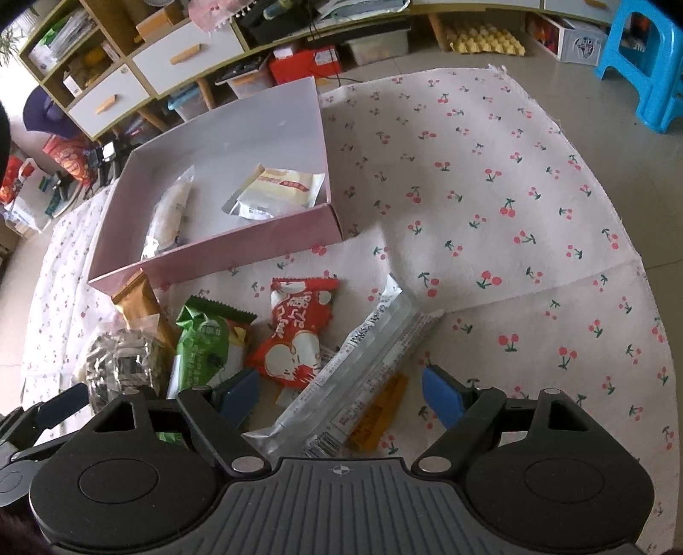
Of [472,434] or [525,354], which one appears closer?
[472,434]

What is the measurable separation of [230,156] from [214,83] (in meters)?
0.94

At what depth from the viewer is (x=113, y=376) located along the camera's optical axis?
172mm

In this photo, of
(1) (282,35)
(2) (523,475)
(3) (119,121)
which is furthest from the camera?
(3) (119,121)

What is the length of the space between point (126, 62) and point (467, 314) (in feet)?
4.05

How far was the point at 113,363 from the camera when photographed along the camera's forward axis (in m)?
0.18

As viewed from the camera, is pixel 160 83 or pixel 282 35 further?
pixel 160 83

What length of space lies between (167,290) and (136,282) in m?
0.04

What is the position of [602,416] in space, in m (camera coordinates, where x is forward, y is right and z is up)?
(0.142, 0.167, -0.078)

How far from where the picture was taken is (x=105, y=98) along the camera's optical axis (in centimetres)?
76.5

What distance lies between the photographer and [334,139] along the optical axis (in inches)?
11.47

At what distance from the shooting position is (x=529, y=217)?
0.21 metres

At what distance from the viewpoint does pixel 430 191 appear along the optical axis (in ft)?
0.79

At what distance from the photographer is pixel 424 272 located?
8.45 inches

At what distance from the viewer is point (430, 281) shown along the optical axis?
0.693 ft

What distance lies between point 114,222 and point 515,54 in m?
1.27

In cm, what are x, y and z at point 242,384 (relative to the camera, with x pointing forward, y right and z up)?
(11.0, -3.7, -3.3)

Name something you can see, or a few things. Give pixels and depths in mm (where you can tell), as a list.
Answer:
- clear packet [171, 209]
- long clear-wrapped bar [354, 376]
- red packet [299, 333]: 197 mm
- green packet [205, 350]: 178 mm
- pink box [239, 256]: 242 mm
- gold packet [141, 308]: 218 mm
